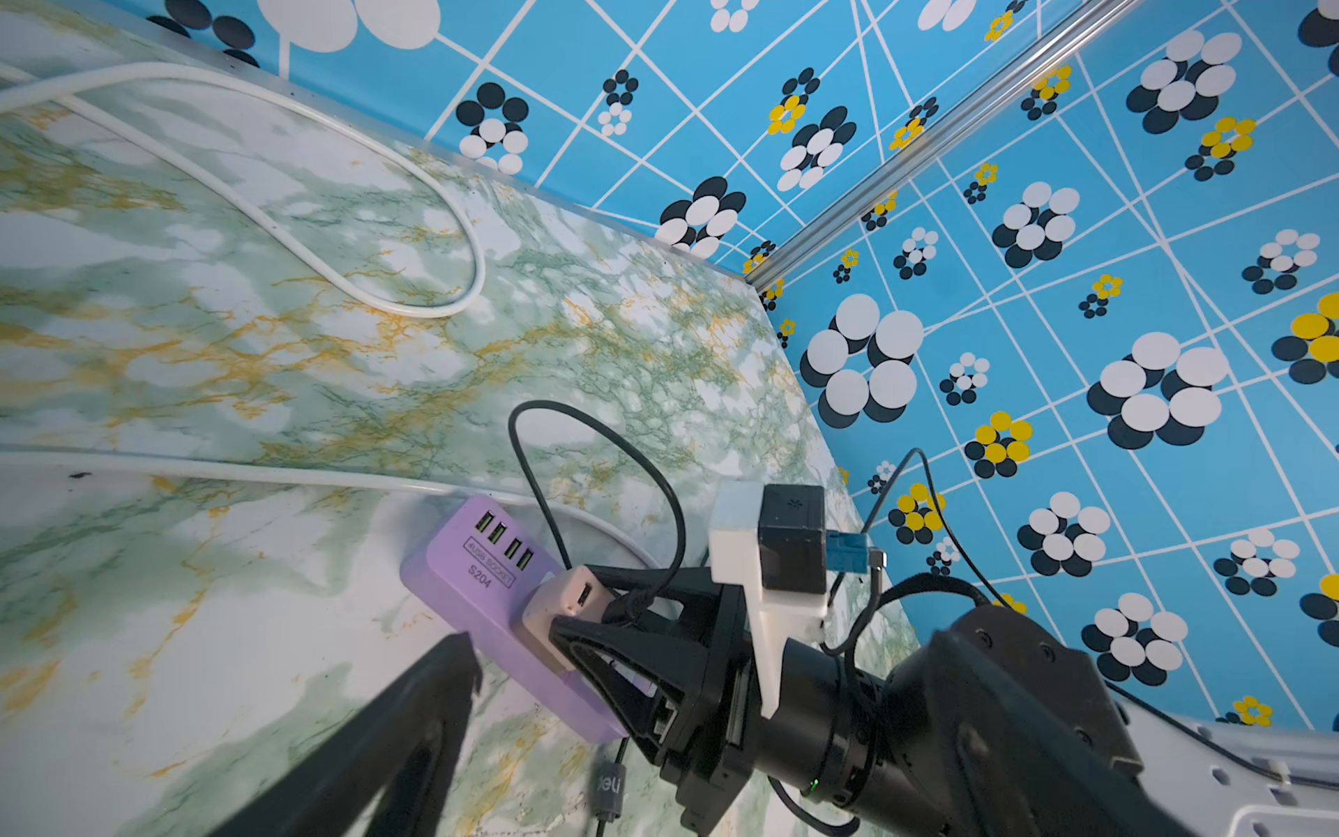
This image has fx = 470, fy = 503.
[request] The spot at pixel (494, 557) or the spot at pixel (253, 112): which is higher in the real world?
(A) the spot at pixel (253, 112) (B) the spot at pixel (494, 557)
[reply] (B) the spot at pixel (494, 557)
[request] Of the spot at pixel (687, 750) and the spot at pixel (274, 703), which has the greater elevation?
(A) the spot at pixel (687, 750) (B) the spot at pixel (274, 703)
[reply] (A) the spot at pixel (687, 750)
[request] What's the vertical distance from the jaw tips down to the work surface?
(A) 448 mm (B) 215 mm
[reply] (B) 215 mm
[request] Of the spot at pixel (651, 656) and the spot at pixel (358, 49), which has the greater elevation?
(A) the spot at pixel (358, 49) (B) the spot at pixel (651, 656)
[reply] (B) the spot at pixel (651, 656)
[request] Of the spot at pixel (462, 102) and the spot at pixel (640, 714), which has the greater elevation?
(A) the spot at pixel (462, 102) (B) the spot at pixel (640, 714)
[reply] (B) the spot at pixel (640, 714)
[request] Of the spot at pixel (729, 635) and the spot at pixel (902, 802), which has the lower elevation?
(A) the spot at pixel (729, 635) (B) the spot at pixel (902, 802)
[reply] (A) the spot at pixel (729, 635)
